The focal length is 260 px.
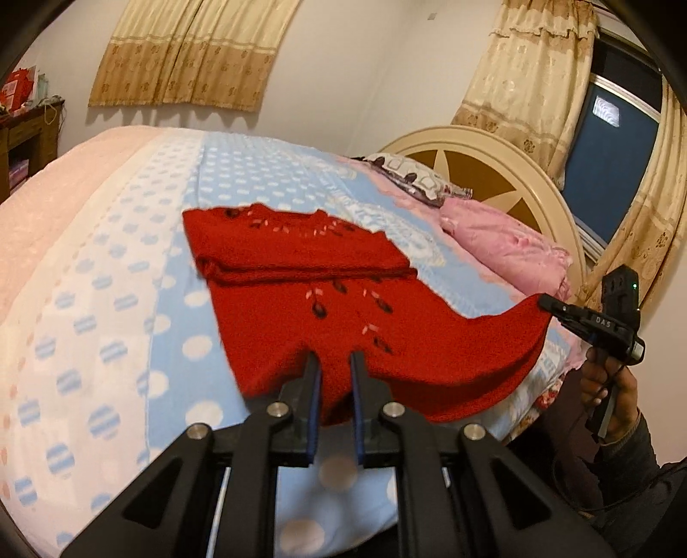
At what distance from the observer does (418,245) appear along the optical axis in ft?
2.244

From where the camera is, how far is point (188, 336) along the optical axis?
0.746 ft

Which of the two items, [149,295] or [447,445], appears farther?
[149,295]

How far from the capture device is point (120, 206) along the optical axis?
35.2 cm

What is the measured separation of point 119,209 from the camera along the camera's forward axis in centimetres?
34.6

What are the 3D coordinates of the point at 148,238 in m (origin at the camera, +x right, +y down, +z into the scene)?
(-0.288, -0.084, 0.324)

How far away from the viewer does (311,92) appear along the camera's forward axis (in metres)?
1.794

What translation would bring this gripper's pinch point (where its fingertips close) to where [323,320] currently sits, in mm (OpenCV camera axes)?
(-15, -3, 173)

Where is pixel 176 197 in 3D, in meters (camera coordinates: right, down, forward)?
(-0.326, -0.196, 0.440)

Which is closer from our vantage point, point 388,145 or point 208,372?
point 208,372

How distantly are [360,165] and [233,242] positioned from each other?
1.286 metres

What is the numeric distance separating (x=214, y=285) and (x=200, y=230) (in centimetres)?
11.0

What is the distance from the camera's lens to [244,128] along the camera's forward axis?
181.0 centimetres

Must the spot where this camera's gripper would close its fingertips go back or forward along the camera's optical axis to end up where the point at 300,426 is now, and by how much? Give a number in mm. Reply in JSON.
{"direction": "back", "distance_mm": 59}

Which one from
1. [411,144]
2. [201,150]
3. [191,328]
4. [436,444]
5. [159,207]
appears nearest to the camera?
[436,444]

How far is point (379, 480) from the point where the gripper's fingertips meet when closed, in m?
0.133

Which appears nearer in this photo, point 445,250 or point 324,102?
point 445,250

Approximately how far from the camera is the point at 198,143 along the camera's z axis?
74.3cm

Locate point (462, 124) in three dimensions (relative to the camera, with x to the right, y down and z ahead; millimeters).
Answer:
(794, -1055, 1256)

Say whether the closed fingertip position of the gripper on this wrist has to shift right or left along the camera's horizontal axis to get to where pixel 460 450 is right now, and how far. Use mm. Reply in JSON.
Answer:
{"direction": "right", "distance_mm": 36}

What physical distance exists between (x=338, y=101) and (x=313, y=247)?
2249mm

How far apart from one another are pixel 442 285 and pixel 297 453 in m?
0.512

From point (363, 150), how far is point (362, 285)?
2159 mm

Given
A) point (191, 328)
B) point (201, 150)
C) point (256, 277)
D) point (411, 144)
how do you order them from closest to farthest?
point (191, 328)
point (256, 277)
point (201, 150)
point (411, 144)

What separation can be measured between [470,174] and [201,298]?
4.976 feet

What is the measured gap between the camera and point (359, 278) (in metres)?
0.413

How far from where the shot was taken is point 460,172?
4.298 ft
